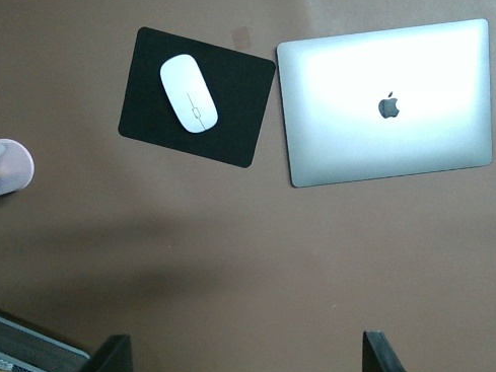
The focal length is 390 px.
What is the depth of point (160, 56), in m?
0.571
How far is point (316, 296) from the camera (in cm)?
63.0
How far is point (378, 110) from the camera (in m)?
0.576
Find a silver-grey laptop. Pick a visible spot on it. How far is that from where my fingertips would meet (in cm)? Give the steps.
Where the fingertips would meet: at (249, 341), depth ≈ 16.4 cm
Silver-grey laptop: at (350, 133), depth ≈ 58.1 cm
Forward = object depth - fingertip depth = 58.1 - 16.4 = 41.7 cm
Right of the fingertips ≈ 12.3 cm
Down from the fingertips ≈ -15.1 cm
Distance = √(forward² + right² + down²) = √(41.7² + 12.3² + (-15.1)²) = 46.0 cm
